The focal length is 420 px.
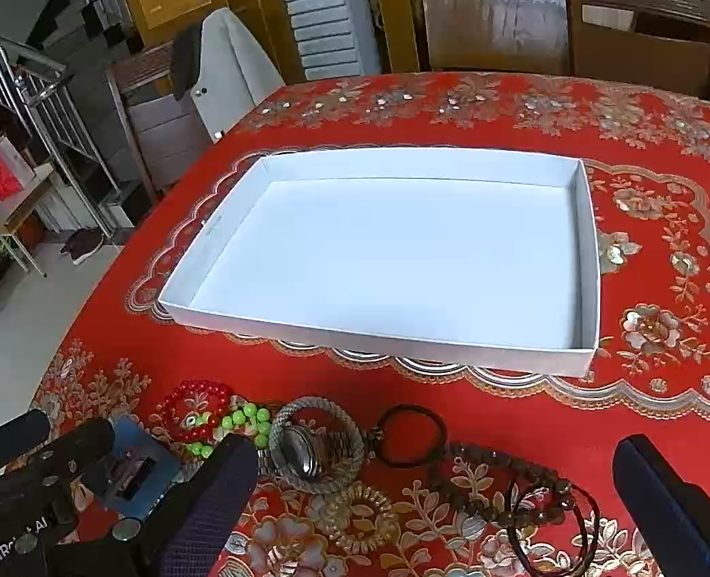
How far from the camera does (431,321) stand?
292 millimetres

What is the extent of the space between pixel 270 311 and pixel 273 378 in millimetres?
63

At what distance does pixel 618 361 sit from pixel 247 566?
0.895 feet

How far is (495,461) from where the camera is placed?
21.6 cm

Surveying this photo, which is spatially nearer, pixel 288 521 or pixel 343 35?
pixel 288 521

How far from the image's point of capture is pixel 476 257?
320mm

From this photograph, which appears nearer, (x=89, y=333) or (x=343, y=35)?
(x=89, y=333)

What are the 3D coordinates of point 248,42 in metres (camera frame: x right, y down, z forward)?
(-0.275, -0.576, 0.854)

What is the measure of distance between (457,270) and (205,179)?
38.5 cm

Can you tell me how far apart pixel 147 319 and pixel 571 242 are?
0.391 metres

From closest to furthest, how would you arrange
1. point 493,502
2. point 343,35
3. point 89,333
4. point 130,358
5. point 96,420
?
point 96,420 → point 493,502 → point 130,358 → point 89,333 → point 343,35

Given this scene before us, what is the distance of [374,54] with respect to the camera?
1.180 metres

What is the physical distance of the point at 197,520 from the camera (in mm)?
78

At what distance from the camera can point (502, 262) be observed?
1.019ft

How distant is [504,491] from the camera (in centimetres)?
20.5

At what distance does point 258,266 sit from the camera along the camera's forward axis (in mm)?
378

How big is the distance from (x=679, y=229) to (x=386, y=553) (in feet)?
1.157

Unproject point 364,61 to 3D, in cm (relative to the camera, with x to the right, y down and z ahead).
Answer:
(0.2, -67.8, 113.6)

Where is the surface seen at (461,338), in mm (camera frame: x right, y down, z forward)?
(72, 34, 277)

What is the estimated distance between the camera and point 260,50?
89.1cm

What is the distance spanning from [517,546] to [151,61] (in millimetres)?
1177

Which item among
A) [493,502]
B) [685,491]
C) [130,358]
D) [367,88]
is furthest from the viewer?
[367,88]

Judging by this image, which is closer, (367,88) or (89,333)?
(89,333)
